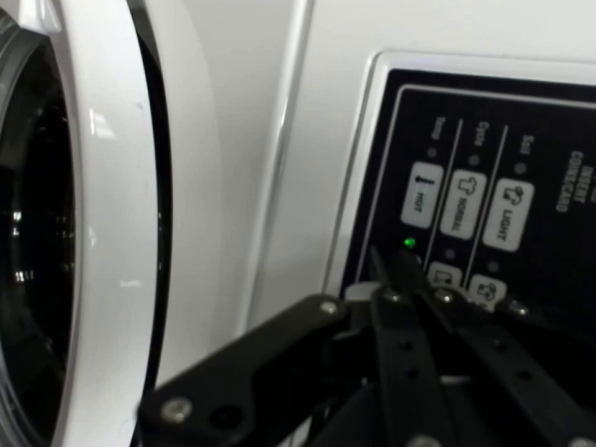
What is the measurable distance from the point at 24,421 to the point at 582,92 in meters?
0.52

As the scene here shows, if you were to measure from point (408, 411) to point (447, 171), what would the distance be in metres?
0.10

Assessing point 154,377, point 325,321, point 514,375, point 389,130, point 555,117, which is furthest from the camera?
point 154,377

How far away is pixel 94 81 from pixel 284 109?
11.6cm

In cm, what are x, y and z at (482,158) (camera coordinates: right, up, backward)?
(6.1, 2.2, -14.9)

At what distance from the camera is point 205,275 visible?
9.16 inches

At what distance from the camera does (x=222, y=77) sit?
0.22 metres

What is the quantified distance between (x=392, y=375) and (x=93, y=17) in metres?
0.26

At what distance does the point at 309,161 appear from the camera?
0.19m

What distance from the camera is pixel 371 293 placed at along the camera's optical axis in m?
0.13

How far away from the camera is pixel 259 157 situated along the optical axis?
20.5 centimetres

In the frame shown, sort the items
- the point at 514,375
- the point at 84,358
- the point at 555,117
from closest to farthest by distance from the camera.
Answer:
the point at 514,375 < the point at 555,117 < the point at 84,358

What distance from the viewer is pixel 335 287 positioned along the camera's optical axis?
183mm

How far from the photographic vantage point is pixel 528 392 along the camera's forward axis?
81 mm

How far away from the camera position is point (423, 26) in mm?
160

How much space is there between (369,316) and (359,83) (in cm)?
9.4

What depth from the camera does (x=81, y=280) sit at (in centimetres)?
23.4

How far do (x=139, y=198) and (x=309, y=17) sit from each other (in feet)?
0.42

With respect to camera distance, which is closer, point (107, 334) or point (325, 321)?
point (325, 321)

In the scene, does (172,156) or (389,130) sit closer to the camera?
(389,130)

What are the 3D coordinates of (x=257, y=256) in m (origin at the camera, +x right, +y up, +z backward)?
(-0.018, -0.015, -0.207)

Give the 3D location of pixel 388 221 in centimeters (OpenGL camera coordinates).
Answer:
(3.4, 0.1, -16.8)

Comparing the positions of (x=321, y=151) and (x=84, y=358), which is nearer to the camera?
(x=321, y=151)
